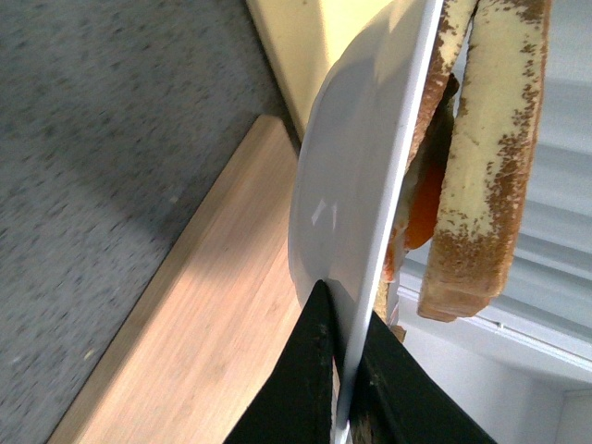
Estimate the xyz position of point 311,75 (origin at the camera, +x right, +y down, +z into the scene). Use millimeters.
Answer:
(10, -102, 246)

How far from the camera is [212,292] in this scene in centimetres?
20.8

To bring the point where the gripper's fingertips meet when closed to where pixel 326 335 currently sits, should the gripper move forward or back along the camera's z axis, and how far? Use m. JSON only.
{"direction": "back", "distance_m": 0.026}

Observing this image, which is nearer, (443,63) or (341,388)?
(341,388)

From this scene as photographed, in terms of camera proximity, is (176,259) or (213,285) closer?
(176,259)

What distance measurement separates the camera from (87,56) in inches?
5.09

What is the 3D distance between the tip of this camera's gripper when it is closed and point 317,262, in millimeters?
10

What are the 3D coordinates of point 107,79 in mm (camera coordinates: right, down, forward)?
(-71, -56, 138)

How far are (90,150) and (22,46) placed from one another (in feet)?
0.13

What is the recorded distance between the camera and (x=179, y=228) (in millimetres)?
193

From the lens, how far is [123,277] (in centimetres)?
17.1

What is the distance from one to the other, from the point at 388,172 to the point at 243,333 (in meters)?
0.20

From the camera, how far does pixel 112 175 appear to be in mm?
151

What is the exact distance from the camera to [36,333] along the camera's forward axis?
142mm

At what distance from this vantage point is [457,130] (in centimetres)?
10.3

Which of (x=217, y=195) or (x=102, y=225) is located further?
(x=217, y=195)

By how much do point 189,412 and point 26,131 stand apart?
170 mm

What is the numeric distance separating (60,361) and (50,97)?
10.6 centimetres

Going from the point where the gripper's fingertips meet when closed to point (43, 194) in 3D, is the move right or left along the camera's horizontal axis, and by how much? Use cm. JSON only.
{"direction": "left", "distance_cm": 10.0}

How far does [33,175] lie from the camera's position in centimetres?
12.5

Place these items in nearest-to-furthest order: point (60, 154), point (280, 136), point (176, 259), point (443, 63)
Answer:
1. point (443, 63)
2. point (60, 154)
3. point (176, 259)
4. point (280, 136)

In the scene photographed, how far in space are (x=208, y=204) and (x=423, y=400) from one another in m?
0.16

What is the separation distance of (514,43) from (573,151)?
1.596 ft

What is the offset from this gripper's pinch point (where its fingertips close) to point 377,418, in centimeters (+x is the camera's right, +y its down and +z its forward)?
(0.4, 1.4, -3.9)

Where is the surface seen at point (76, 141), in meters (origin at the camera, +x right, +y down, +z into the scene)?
(-0.080, -0.031, 0.134)

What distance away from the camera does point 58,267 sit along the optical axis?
14.3 cm

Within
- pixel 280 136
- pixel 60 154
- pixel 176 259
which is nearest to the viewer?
pixel 60 154
